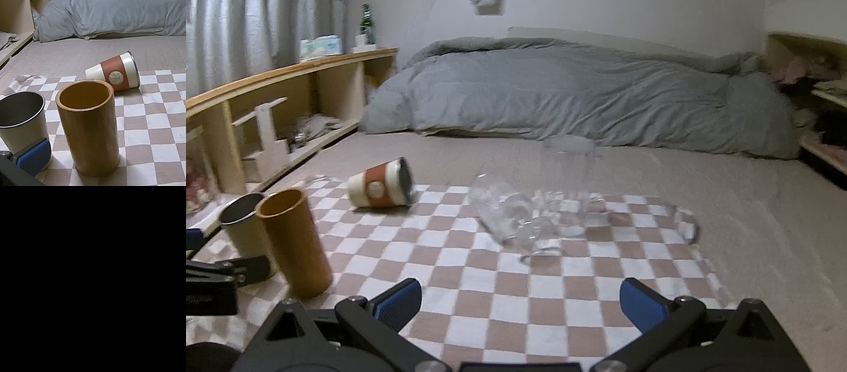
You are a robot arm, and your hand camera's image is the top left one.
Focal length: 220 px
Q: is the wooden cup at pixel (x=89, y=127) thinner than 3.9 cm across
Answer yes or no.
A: no
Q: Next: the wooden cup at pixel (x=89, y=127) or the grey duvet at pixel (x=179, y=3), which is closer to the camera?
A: Of the wooden cup at pixel (x=89, y=127) and the grey duvet at pixel (x=179, y=3), the camera is closer to the wooden cup.
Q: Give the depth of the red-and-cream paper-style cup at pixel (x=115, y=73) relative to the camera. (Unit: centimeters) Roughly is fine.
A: Measured from the camera, the red-and-cream paper-style cup at pixel (x=115, y=73) is 43 cm away.
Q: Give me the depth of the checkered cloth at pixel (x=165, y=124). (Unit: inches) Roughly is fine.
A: The camera is separated from the checkered cloth at pixel (x=165, y=124) by 14 in.
